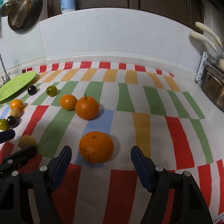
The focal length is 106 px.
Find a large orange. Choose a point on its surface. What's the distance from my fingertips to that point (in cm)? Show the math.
Where the fingertips would meet: at (102, 147), depth ≈ 12.9 cm
Large orange: at (96, 147), depth ≈ 11.1 cm
Ahead = object depth - fingertip depth = 11.1 - 12.9 = -1.8 cm
Right of the fingertips ≈ -0.6 cm
Down from the fingertips ≈ -0.6 cm
Straight-line distance = √(ahead² + right² + down²) = √((-1.8)² + (-0.6)² + (-0.6)²) = 2.0 cm
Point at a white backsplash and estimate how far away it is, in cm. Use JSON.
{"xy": [108, 38], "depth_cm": 31.1}
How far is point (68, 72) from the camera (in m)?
0.34
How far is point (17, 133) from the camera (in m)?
0.16
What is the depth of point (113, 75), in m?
0.31
